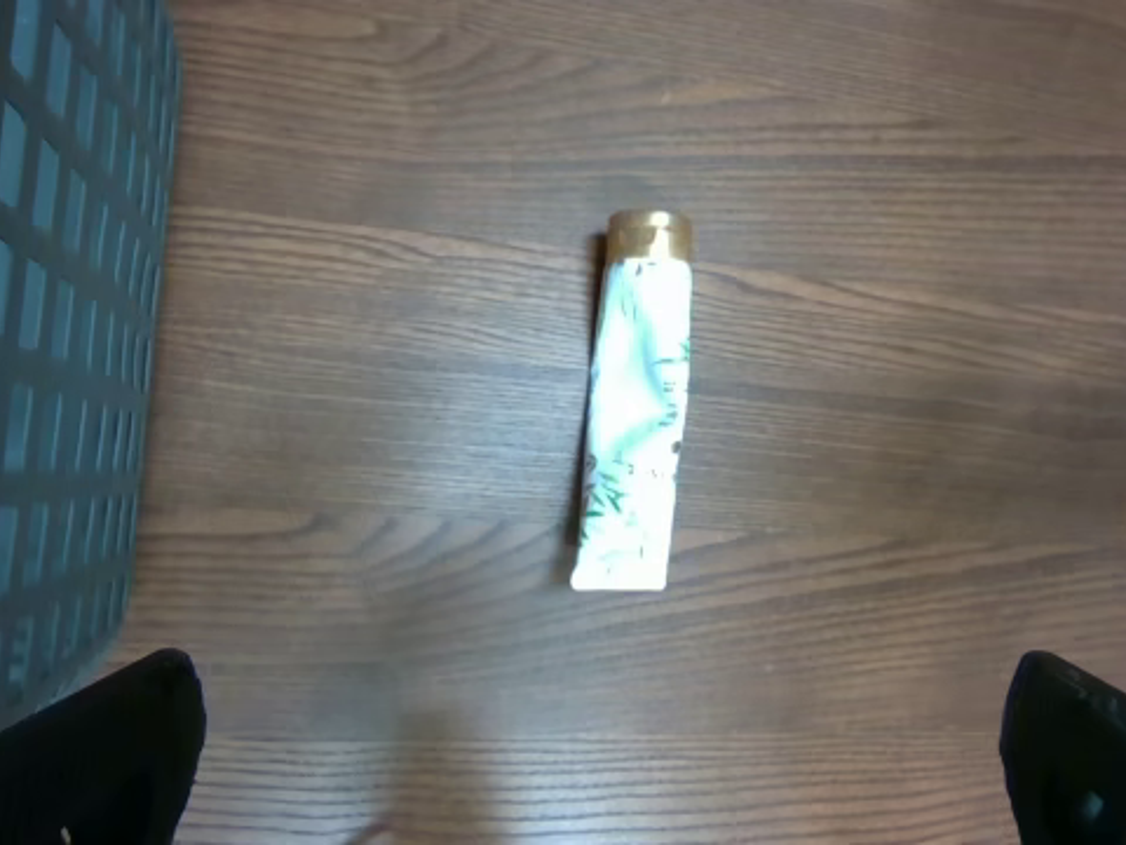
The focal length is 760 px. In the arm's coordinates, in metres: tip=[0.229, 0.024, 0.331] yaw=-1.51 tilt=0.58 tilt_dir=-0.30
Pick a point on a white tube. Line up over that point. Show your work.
White tube: pixel (641, 353)
Where the gripper would land: (448, 534)
Offset right in the picture ~ 0.100 m
Offset up in the picture ~ 0.101 m
Picture right, in the arm's axes = (cos(yaw), sin(yaw)) = (cos(-1.51), sin(-1.51)) = (0.061, -0.998)
Picture up, in the arm's axes = (-sin(yaw), cos(yaw)) = (0.998, 0.061)
Move = offset right * picture right + offset up * picture up = 0.100 * (0.061, -0.998) + 0.101 * (0.998, 0.061) = (0.107, -0.094) m
Goal = tip + move = (0.229, 0.024) + (0.107, -0.094) = (0.336, -0.070) m
Length of the move = sqrt(0.107**2 + (-0.094)**2) = 0.142 m
Lined up to begin with (within 0.02 m)? 0.142 >= 0.02, so no
